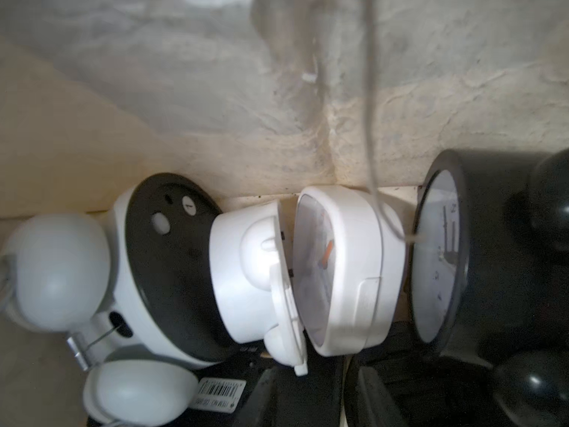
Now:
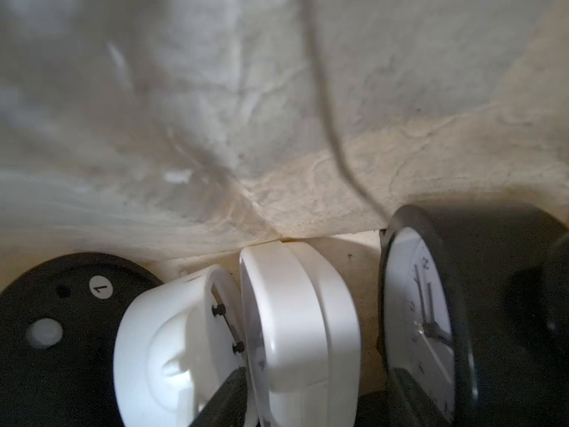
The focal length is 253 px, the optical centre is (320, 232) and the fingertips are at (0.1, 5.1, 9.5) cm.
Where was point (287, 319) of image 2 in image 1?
[353, 228]
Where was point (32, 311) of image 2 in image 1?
[153, 205]
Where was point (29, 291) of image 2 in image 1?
[151, 191]
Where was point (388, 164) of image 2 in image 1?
[443, 111]
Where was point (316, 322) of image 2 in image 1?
[374, 232]
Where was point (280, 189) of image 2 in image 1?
[355, 119]
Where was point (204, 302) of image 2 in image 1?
[278, 219]
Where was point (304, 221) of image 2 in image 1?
[362, 159]
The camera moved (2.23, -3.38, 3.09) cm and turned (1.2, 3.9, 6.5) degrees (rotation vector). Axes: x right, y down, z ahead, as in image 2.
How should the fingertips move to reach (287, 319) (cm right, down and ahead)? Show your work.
Match in image 1: (353, 228)
Lens distortion: small
With the camera's turn undone = (353, 228) rotated by (-1.2, -3.9, -6.5) degrees = (335, 231)
Parallax in y = 231 - 319 = -88 px
Pixels from centre = 231 - 232 = -1 px
Depth = (focal length · move down - pixels from centre · move ahead) / parallax = (253 · (-3.38) - (-1) · 3.09) / (-88) = (-855.14 - (-3.09)) / (-88) = -852.05 / (-88) = 9.7 cm
Right of the camera ≈ -1.3 cm
Down from the camera ≈ 3.1 cm
From the fingertips = (right, down, depth) - fingertips = (-1.3, 3.1, 9.7) - (0.1, 5.1, 9.5) = (-1.4, -2.0, 0.2) cm
Between the fingers? maybe
